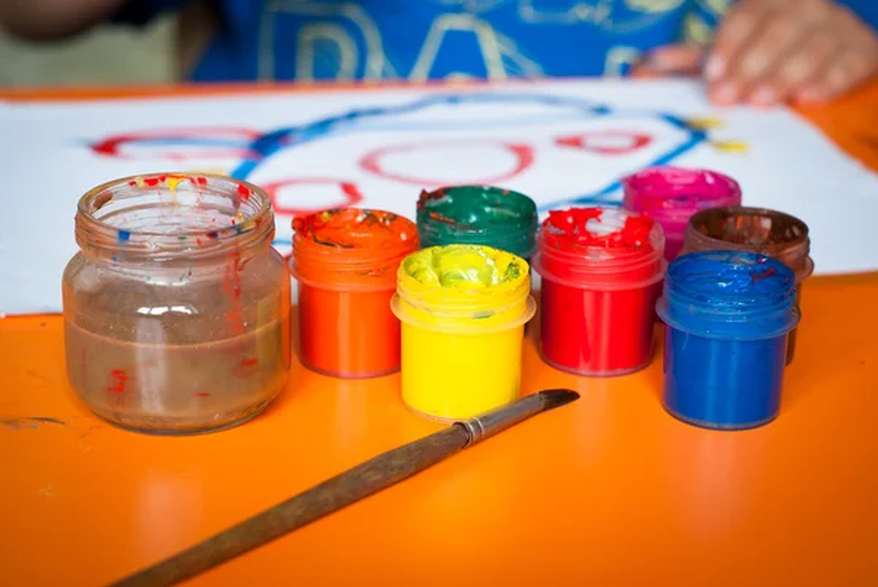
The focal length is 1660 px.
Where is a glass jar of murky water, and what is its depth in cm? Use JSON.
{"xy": [177, 303], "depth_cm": 41.4}
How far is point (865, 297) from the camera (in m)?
0.498
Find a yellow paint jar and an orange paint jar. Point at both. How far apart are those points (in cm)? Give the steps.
Yellow paint jar: at (461, 328), depth ~ 42.0 cm
Orange paint jar: at (350, 289), depth ~ 44.4 cm
Difference in the image plane ~ 3.1 cm
Depth difference = 44.4 - 42.0 = 2.4 cm
Straight-line distance = sqrt(difference in the image plane**2 + depth difference**2) = sqrt(3.1**2 + 2.4**2) = 3.9 cm
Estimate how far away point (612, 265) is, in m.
0.444
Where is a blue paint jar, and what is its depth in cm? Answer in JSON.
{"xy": [726, 337], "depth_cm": 41.8}
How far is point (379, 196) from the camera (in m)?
0.575
